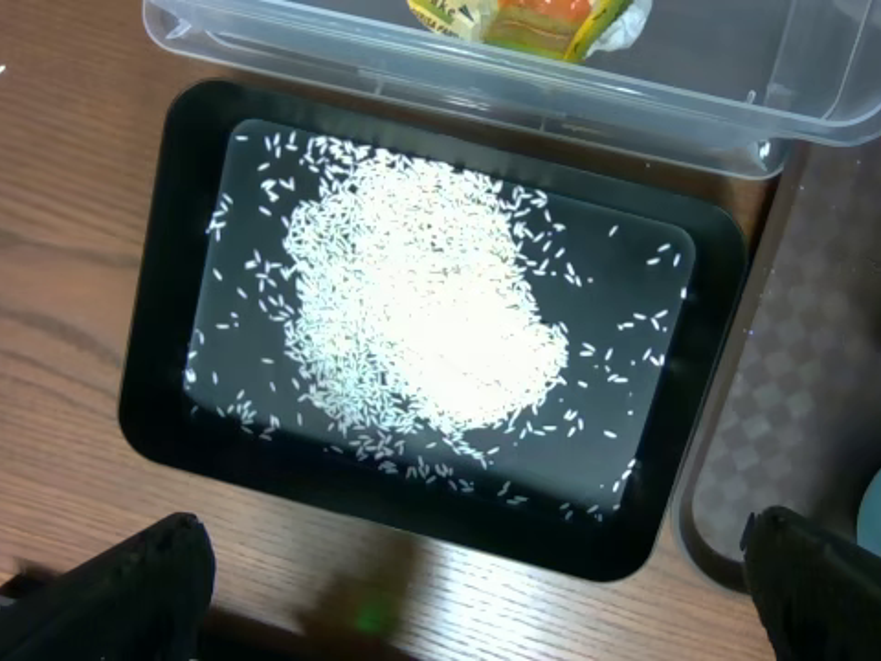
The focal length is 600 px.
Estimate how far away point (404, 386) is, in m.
0.318
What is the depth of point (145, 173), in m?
0.314
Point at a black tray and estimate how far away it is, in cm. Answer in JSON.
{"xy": [591, 548], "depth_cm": 31.2}
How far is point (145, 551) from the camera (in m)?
0.079
